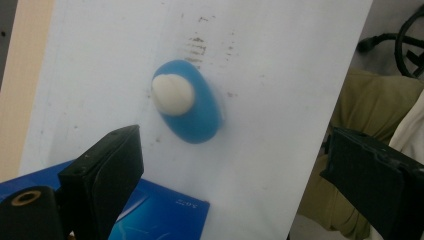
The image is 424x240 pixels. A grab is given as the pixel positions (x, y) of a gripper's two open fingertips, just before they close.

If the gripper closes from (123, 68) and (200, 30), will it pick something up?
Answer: No

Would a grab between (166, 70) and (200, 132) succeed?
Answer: No

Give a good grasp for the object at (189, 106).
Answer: [[150, 111], [216, 90]]

